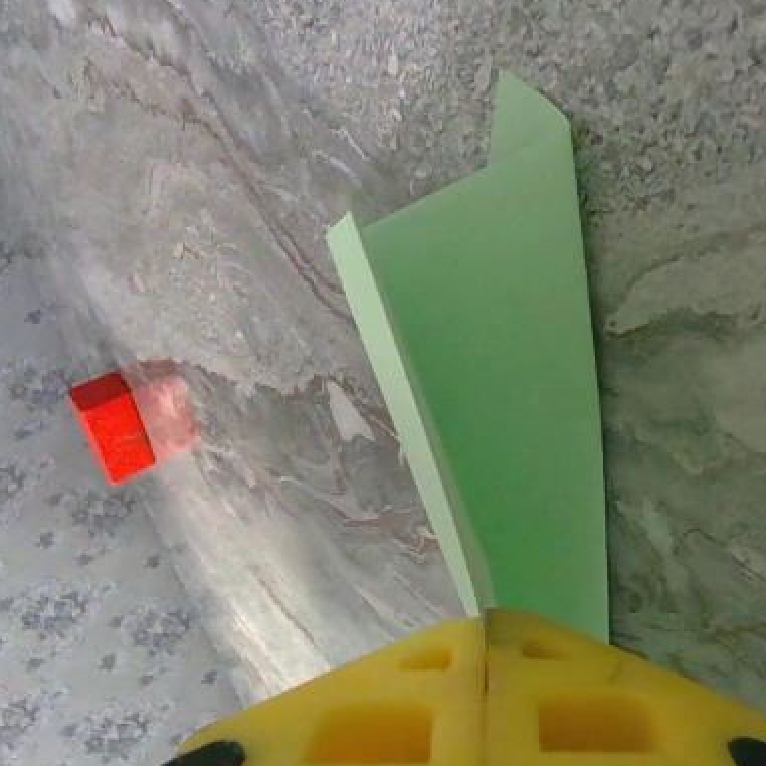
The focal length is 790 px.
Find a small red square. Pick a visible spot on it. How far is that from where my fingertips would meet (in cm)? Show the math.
Where the fingertips would meet: at (486, 654), depth ≈ 9.3 cm
Small red square: at (105, 405), depth ≈ 46.6 cm
Ahead = object depth − fingertip depth = 46.6 − 9.3 = 37.3 cm
Right of the fingertips ≈ -22.3 cm
Down from the fingertips ≈ -0.7 cm
Straight-line distance = √(ahead² + right² + down²) = √(37.3² + (-22.3)² + (-0.7)²) = 43.5 cm
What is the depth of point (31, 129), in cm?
39.4
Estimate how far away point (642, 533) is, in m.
0.125
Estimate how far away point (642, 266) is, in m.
0.101
